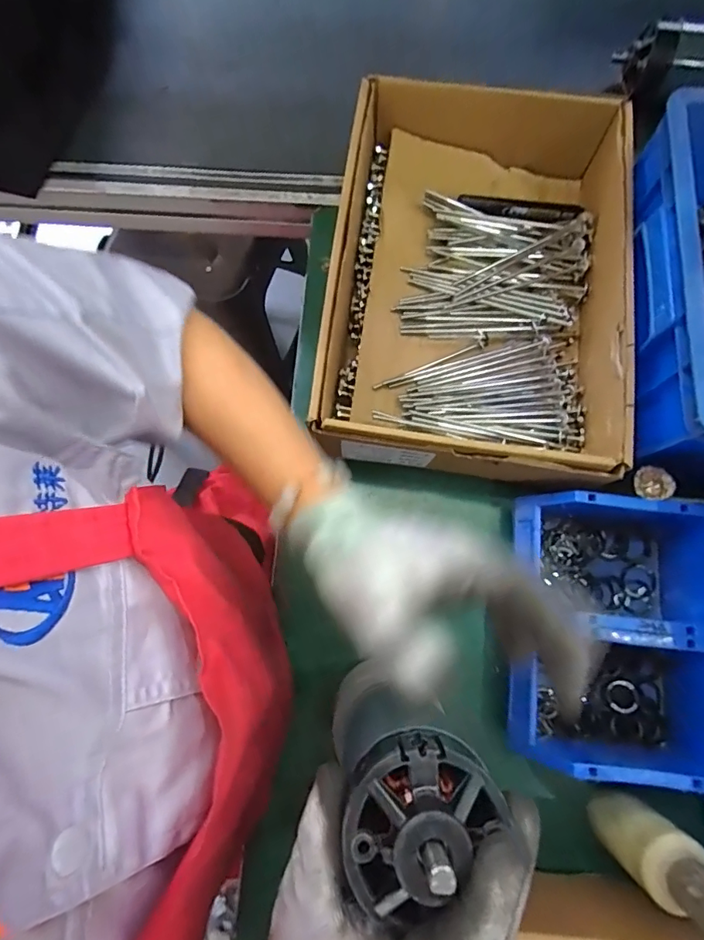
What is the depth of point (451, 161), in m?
0.42
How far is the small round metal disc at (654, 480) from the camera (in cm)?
40.7
